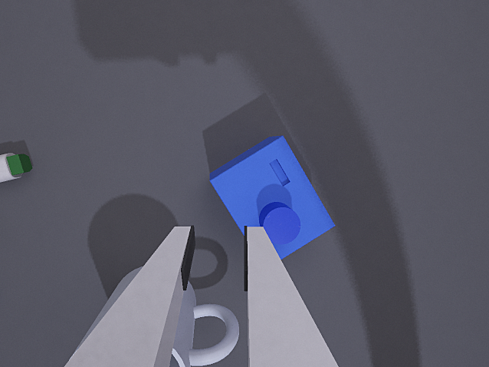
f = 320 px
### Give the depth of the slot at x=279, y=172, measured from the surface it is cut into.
about 0.004 metres

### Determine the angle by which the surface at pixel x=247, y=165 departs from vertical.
about 90 degrees

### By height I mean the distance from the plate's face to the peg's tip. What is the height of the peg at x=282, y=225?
about 0.020 metres

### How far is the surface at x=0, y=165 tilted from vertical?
about 88 degrees

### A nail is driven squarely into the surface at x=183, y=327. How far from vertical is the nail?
about 90 degrees

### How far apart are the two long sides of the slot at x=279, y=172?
about 0.007 metres

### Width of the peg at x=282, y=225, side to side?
about 0.027 metres

